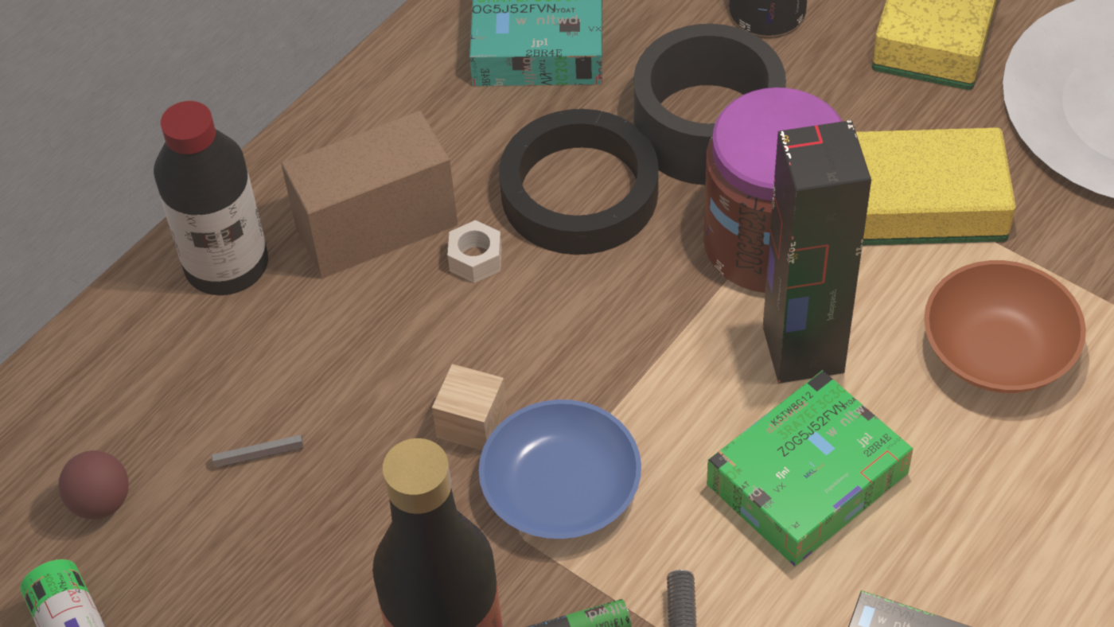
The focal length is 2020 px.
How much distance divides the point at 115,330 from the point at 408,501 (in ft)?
1.330

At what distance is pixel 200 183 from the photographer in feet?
3.899

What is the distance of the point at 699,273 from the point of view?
1.266 metres

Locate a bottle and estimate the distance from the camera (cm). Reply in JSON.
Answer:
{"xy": [431, 548], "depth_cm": 95.0}

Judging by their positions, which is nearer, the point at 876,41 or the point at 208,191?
the point at 208,191

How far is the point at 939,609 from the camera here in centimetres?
112.3

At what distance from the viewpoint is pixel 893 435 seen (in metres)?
1.156

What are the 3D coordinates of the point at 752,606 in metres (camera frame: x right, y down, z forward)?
(0.109, 0.164, 1.128)

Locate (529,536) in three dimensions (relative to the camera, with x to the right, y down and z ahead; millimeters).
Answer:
(-16, 128, 1159)

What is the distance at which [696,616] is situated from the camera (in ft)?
3.693

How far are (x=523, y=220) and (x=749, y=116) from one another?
6.49 inches

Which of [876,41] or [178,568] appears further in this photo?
[876,41]

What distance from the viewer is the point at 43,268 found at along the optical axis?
2458mm

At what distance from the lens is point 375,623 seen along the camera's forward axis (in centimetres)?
113.1

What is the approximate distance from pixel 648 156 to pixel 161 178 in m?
0.309

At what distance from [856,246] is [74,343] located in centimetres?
48.8

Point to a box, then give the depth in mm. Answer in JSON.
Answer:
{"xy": [808, 467], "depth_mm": 1145}

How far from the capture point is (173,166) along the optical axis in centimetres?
118.7

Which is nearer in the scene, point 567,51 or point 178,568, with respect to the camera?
point 178,568
